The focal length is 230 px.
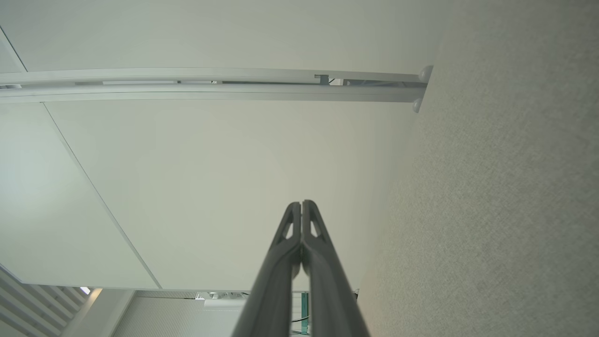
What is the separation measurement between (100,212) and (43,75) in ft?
1.728

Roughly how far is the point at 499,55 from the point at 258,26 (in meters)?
0.484

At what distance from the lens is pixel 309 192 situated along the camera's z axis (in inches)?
30.53

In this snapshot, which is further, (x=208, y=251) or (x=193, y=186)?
(x=208, y=251)

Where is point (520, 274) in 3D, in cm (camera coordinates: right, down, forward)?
(15.3, 6.1, 15.2)

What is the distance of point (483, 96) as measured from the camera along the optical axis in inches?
7.60

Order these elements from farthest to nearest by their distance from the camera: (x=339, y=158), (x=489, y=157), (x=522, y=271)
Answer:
(x=339, y=158)
(x=489, y=157)
(x=522, y=271)

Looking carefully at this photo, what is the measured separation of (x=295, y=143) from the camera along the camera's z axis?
2.202 feet

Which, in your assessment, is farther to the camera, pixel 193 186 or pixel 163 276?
pixel 163 276

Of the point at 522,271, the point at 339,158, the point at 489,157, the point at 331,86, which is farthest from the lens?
the point at 339,158

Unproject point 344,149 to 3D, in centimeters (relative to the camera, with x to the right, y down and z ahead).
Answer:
(13.1, -10.9, 67.1)

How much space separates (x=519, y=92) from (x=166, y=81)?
0.700m

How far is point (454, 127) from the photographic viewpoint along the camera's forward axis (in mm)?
233

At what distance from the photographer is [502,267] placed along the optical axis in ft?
0.546

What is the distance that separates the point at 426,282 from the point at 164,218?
923 mm

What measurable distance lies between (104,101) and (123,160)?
0.196 metres

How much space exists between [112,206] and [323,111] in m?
0.873

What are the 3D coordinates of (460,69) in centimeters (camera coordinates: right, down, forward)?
(16.3, -11.8, 22.8)

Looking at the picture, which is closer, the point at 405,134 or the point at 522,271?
the point at 522,271

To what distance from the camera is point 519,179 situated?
15.6 centimetres

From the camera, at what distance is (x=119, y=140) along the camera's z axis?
0.699 metres

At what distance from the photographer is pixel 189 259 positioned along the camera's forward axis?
105.4cm

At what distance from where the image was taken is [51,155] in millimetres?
743
